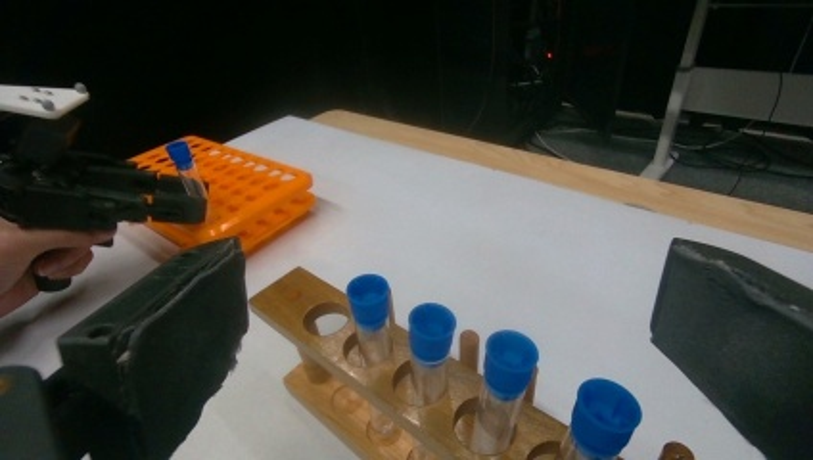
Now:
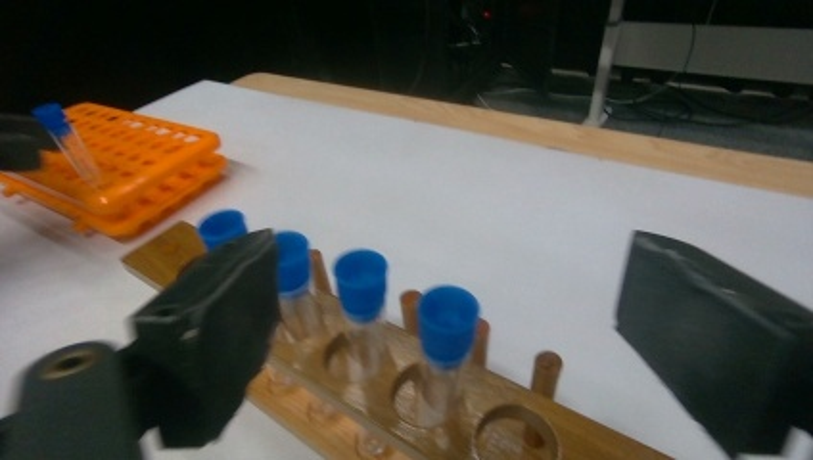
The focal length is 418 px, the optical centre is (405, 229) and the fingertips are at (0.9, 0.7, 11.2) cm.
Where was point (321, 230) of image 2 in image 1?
[402, 273]
